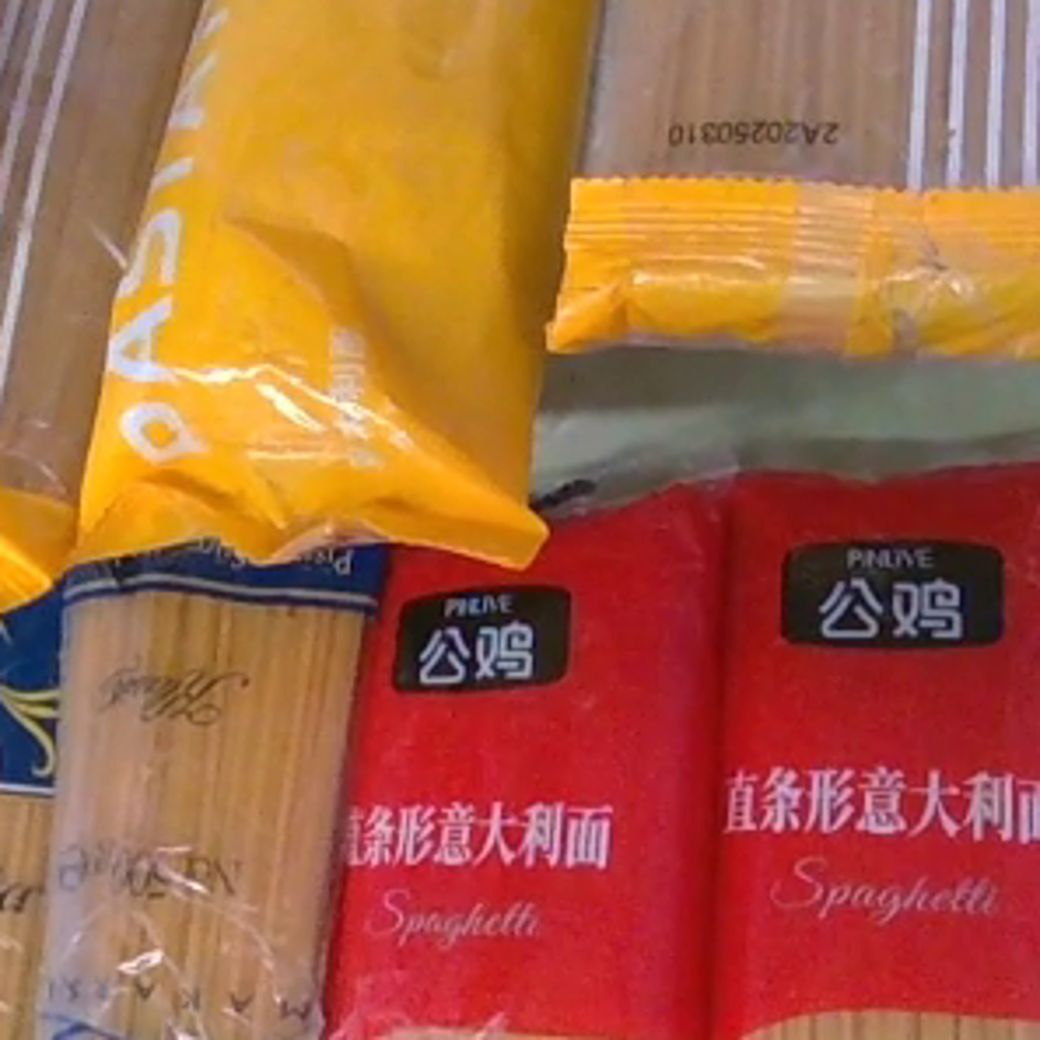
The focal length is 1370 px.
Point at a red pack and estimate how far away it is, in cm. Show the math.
Position in the image: (933, 821)
Edge pixels: (923, 477), (932, 1010)
Span in pixels = √((932 − 923)² + (1010 − 477)²) = 533 px
Physical span ≈ 9.8 cm
Distance from the camera = focal length × physical span ÷ span in pixels = 1370 × 9.8 ÷ 533 = 25.2 cm
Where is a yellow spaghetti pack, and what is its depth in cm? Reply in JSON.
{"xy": [341, 267], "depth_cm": 21.1}
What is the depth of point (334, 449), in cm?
20.7
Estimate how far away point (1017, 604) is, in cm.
24.6
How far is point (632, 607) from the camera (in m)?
0.261
